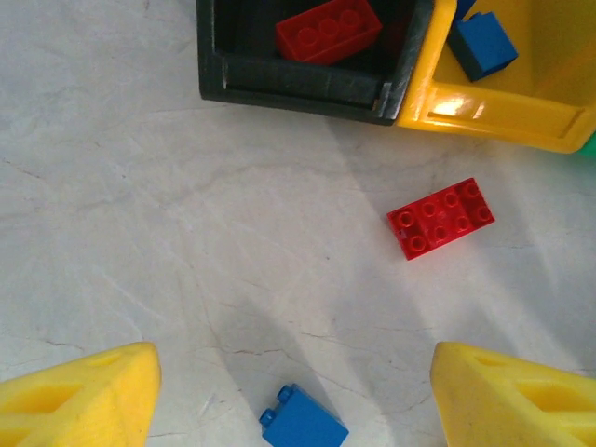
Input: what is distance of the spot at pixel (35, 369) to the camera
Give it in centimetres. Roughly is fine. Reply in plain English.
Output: Maybe 21 cm.
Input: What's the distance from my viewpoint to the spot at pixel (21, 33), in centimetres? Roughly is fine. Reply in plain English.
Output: That's 24 cm.
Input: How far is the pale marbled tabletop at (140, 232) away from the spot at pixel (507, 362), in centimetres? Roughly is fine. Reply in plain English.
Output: Around 21 cm, point to point.
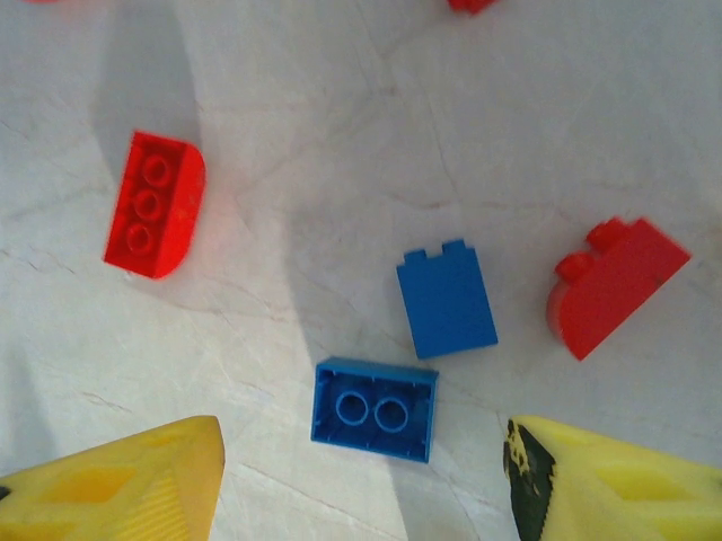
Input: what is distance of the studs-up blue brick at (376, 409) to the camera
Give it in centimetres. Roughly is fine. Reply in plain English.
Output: Maybe 17 cm.
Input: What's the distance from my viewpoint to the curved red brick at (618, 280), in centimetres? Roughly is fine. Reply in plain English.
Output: That's 14 cm.
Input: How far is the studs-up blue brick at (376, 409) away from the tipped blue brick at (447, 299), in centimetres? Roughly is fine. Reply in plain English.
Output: Around 5 cm, point to point.
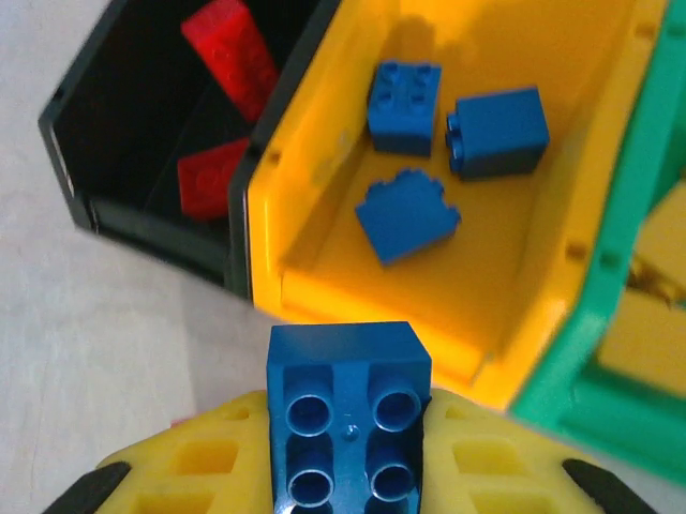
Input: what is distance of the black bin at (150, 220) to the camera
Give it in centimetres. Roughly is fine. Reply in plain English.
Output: Maybe 21 cm.
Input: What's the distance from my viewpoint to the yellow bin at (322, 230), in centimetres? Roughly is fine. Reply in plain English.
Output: That's 22 cm.
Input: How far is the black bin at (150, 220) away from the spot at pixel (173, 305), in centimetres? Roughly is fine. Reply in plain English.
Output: Around 6 cm, point to point.
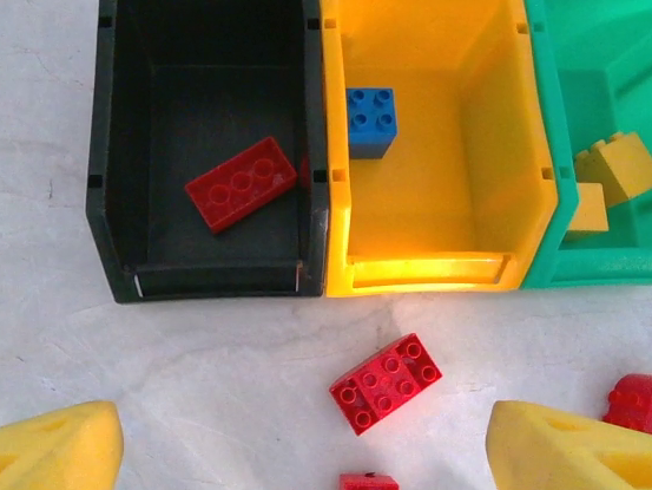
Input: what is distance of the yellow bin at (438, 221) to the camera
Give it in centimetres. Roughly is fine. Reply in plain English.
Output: Maybe 32 cm.
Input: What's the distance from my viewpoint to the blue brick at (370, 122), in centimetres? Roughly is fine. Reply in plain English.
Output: That's 29 cm.
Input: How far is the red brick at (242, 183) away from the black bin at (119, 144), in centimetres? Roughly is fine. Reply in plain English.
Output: Around 8 cm, point to point.
